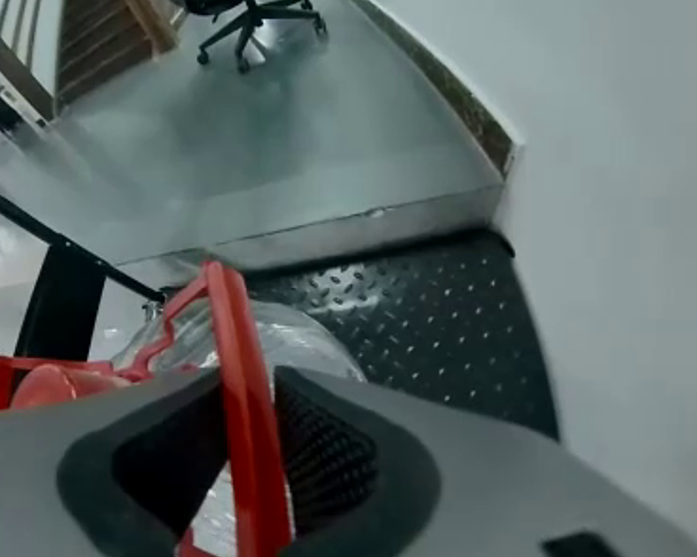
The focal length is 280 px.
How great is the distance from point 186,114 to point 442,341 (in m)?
1.21

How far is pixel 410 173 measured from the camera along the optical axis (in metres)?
0.66

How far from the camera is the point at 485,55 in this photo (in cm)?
50.5

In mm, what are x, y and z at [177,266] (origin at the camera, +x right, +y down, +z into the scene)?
(-456, -23, 687)

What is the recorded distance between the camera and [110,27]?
121.7 cm

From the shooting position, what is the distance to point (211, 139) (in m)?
0.84

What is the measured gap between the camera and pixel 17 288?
73.9 centimetres

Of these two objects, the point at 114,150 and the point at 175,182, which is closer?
the point at 175,182

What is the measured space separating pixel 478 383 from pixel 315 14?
1501 millimetres

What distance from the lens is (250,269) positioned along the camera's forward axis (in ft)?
2.40

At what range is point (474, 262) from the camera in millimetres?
685

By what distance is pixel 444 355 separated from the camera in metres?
0.62

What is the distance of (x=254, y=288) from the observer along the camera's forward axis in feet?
2.29

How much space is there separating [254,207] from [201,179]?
0.27 metres

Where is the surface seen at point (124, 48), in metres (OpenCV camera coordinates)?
(-1.541, -1.715, 1.274)

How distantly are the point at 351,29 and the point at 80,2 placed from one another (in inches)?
110.00

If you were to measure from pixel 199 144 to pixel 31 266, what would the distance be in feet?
2.95

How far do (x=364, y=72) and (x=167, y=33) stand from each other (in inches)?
63.29

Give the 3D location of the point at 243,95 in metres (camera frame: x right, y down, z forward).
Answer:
(-0.365, -0.701, 0.917)

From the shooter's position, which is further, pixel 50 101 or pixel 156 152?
pixel 50 101

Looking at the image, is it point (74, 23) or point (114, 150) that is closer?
point (114, 150)
